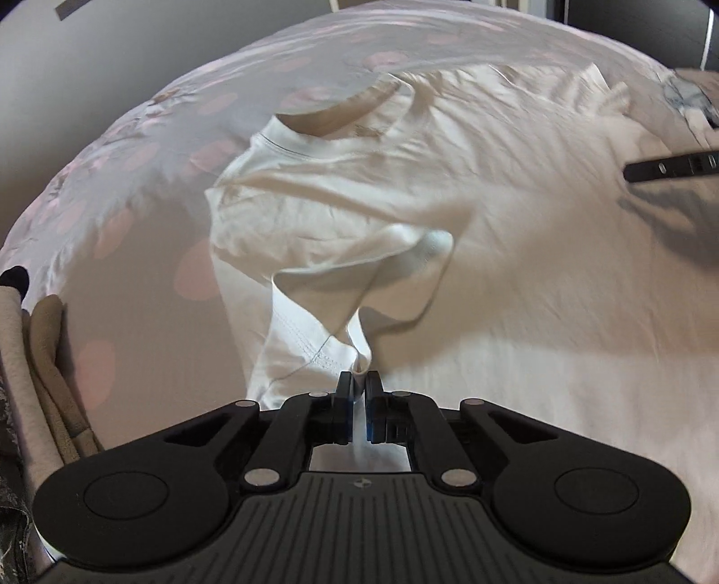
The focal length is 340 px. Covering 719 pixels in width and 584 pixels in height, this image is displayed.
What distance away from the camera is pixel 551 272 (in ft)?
0.647

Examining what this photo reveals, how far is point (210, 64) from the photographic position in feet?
2.064

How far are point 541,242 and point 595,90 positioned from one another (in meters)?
0.300

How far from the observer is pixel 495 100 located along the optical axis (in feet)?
1.009

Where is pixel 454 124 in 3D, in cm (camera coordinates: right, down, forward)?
(9.4, -17.7, 29.3)

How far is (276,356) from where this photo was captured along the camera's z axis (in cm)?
18.1

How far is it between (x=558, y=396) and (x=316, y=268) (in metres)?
0.167

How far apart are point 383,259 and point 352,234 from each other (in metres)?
0.033

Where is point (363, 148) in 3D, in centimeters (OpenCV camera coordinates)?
(0.3, -14.0, 28.7)

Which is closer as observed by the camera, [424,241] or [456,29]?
[424,241]

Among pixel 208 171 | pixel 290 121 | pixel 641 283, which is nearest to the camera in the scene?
pixel 641 283

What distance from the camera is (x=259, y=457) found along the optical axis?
2.65 inches

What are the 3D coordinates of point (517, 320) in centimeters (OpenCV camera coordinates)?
(9.4, 1.2, 18.5)

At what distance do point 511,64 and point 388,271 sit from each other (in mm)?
425

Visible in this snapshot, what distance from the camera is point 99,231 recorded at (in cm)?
32.3

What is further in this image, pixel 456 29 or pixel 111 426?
pixel 456 29

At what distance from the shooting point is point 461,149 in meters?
0.271

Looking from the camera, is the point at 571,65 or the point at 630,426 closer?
the point at 630,426

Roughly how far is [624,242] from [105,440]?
432 millimetres

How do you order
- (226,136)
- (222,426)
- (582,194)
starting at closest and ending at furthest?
(222,426) < (582,194) < (226,136)

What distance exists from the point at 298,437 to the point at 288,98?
0.457 metres

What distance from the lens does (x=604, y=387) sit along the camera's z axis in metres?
0.153

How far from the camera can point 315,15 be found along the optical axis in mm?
1242
